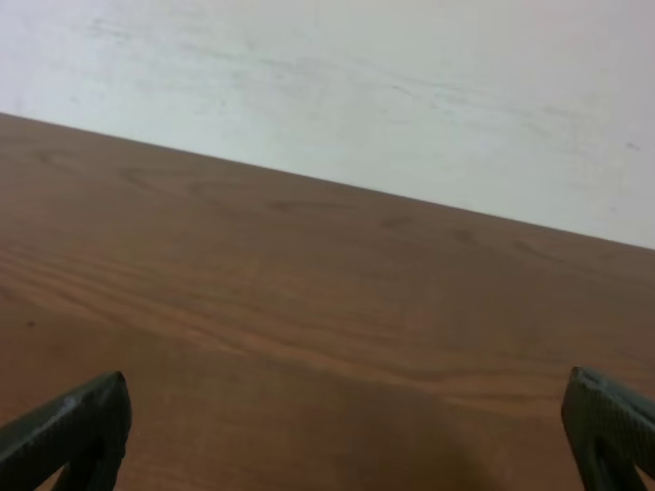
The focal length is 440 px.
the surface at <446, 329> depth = 14.9 in
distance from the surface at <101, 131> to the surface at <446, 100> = 19.0 in
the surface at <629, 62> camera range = 19.1 in
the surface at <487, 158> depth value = 22.2 in
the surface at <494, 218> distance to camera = 23.0 in
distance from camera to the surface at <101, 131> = 25.3 in
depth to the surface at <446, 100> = 21.2 in
